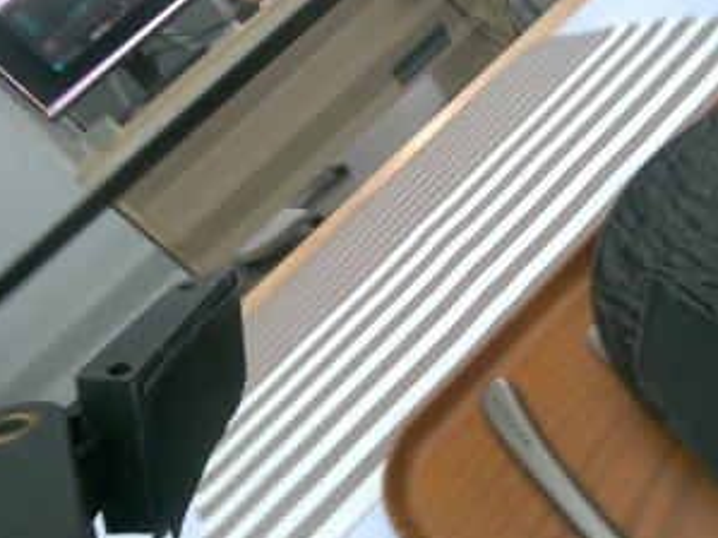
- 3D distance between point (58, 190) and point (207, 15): 0.92 meters
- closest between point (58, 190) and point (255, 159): point (58, 190)
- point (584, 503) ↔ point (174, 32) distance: 2.06 meters
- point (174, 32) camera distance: 1.86 meters
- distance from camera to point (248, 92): 1.38 meters
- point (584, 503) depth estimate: 0.17 meters
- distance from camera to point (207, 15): 1.82 meters
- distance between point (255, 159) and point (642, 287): 1.34 meters
